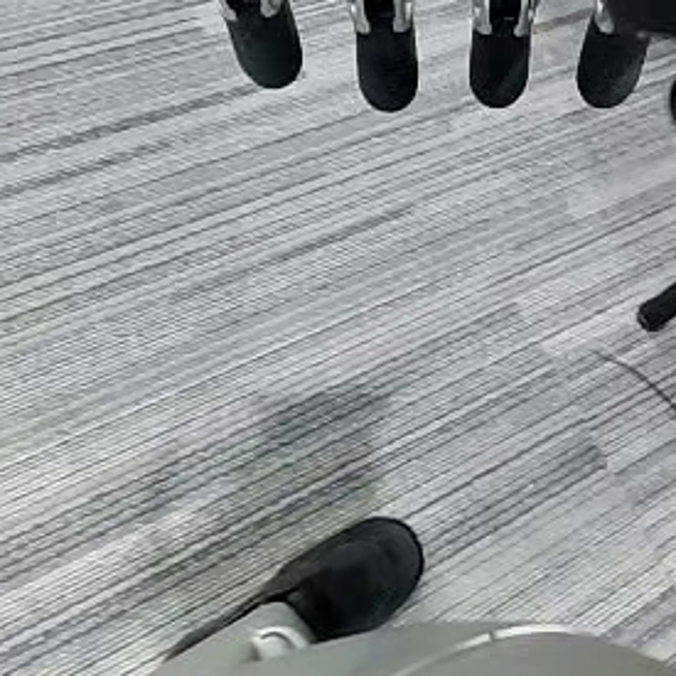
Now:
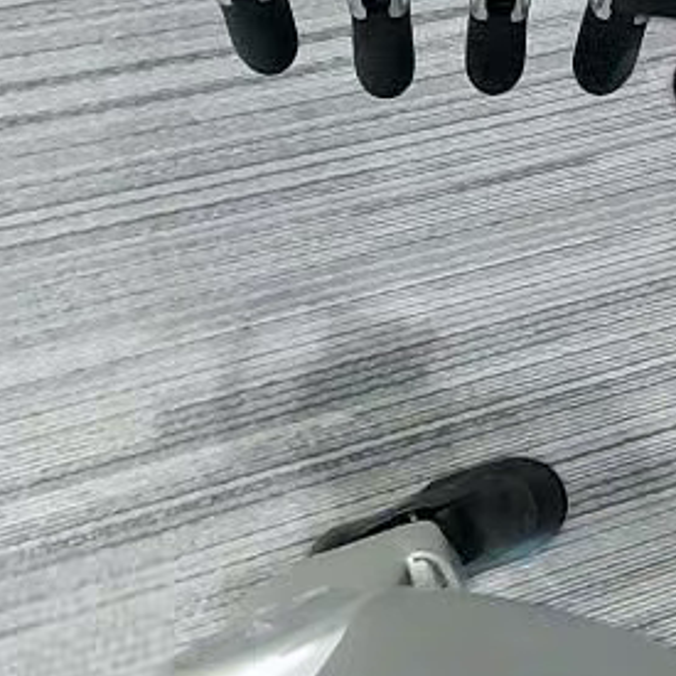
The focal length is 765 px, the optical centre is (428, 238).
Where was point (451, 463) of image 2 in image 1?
[302, 540]
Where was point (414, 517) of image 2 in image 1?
[264, 602]
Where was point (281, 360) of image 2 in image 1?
[108, 469]
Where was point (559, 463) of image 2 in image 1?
[411, 515]
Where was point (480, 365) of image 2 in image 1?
[321, 432]
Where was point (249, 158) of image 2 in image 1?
[51, 262]
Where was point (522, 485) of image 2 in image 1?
[377, 548]
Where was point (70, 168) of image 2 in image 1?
out of view
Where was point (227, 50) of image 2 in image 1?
[14, 154]
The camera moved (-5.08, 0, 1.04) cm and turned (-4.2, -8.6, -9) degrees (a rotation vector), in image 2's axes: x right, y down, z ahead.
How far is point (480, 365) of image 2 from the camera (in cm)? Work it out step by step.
In image 1: (321, 432)
Lens distortion: small
Corrected for the turn = (321, 432) rotated by (4.2, 8.6, 9) degrees = (413, 362)
Parallax in x = 413 - 480 = -67 px
Pixels from centre = 413 - 428 = -15 px
Depth = (focal length * move right - pixels from centre * move ahead) / parallax = (765 * (-5.08) - (-15) * 1.04) / (-67) = (-3886.2 - (-15.6)) / (-67) = -3870.6 / (-67) = 57.8 cm
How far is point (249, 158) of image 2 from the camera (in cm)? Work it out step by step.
In image 1: (51, 262)
Lens distortion: small
Corrected for the turn = (51, 262) rotated by (4.2, 8.6, 9) degrees = (189, 159)
Parallax in x = 189 - 249 = -60 px
Pixels from centre = 189 - 428 = -239 px
Depth = (focal length * move right - pixels from centre * move ahead) / parallax = (765 * (-5.08) - (-239) * 1.04) / (-60) = (-3886.2 - (-248.56)) / (-60) = -3637.64 / (-60) = 60.6 cm
